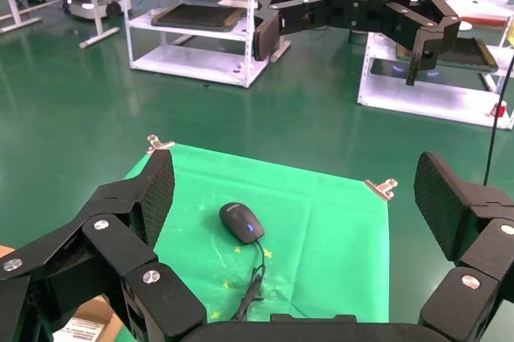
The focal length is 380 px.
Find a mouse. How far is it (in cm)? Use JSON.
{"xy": [240, 221], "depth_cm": 70.6}
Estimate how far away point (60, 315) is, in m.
0.100
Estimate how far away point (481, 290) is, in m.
0.082
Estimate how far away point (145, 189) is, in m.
0.127
